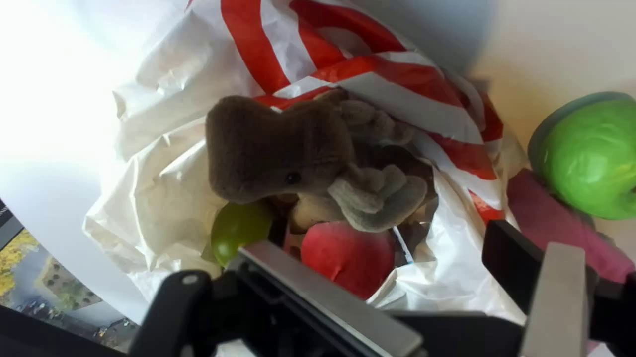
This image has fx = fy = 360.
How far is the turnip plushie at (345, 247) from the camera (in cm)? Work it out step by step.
Real span ≈ 7.0 cm
Edge pixels: (311, 227), (388, 273)
Span in the image = √((388 − 311)² + (273 − 227)²) = 90 px
Depth = focal length × real span / span in the image = 360 × 7.0 / 90 = 28.0 cm
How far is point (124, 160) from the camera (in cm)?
23.8
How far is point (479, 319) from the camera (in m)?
0.09
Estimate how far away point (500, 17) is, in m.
0.24
